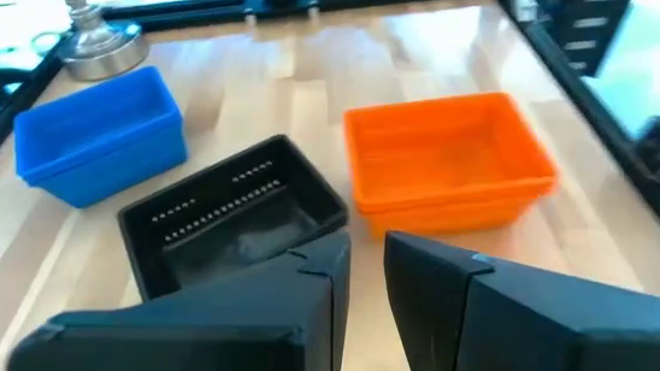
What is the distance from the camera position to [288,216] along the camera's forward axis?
14.69 inches

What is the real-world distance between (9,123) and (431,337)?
0.682 metres

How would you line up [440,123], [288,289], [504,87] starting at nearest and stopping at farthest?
[288,289], [440,123], [504,87]

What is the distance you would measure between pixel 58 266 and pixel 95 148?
0.116 meters

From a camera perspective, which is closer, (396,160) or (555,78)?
(396,160)

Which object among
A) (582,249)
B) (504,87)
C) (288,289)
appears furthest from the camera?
(504,87)

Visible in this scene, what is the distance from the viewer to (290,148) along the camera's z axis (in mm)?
357

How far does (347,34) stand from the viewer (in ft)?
2.233

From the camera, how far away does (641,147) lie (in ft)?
1.249

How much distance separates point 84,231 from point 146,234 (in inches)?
3.90

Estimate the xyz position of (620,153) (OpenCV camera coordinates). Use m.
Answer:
(0.303, -0.033, 0.404)

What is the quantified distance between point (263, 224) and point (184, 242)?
0.074 meters

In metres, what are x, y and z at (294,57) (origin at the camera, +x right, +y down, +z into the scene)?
(-0.057, -0.207, 0.629)

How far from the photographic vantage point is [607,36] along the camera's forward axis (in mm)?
790

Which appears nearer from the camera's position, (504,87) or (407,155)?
(407,155)

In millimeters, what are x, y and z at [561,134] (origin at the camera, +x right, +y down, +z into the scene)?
(266, -59, 446)

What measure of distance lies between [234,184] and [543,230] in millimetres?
286

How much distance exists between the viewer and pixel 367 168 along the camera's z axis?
40.5 centimetres

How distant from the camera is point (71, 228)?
395mm

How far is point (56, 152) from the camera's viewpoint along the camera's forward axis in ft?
1.525

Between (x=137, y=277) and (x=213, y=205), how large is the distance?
101mm

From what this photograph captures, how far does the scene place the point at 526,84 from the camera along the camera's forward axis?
52.7cm

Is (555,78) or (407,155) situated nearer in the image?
(407,155)
